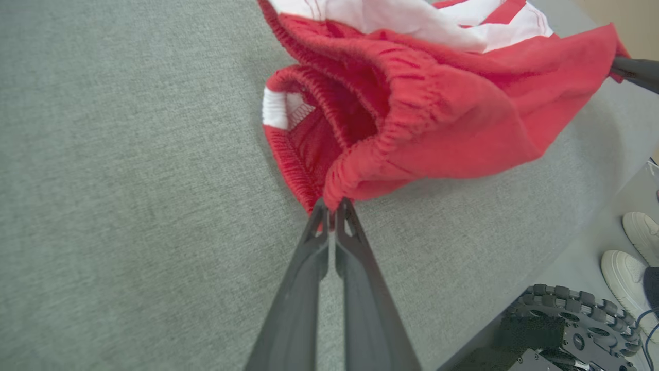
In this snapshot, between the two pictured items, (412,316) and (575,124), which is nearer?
(412,316)

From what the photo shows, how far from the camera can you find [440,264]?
0.145 metres

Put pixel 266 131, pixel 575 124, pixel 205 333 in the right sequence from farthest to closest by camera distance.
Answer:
pixel 575 124 > pixel 266 131 > pixel 205 333

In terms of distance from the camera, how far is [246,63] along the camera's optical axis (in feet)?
0.470

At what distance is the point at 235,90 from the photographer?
135 mm

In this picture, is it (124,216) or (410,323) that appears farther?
(410,323)

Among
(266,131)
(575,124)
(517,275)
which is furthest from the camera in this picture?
(575,124)

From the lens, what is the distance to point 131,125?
11.4 centimetres

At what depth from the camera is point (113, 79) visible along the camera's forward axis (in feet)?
0.394

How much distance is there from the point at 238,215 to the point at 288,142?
43 mm

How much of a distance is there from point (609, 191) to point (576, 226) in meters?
0.073

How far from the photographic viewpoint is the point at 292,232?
0.398 ft

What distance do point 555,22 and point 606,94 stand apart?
109mm

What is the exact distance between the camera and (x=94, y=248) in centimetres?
9.7

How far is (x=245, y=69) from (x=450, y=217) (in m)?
0.149

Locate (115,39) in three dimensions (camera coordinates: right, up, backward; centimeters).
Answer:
(-11.3, 7.4, -12.9)

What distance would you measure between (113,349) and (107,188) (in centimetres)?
6.3

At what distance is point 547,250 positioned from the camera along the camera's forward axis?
0.177m

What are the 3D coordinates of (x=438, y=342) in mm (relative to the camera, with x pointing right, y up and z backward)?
(60, -89, -134)

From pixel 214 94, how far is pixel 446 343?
18.3 cm

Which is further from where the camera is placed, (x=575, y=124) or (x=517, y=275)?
(x=575, y=124)

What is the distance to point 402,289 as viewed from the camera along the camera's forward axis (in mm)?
134

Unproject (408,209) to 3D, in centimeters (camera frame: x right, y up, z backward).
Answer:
(4.6, -1.8, -14.5)
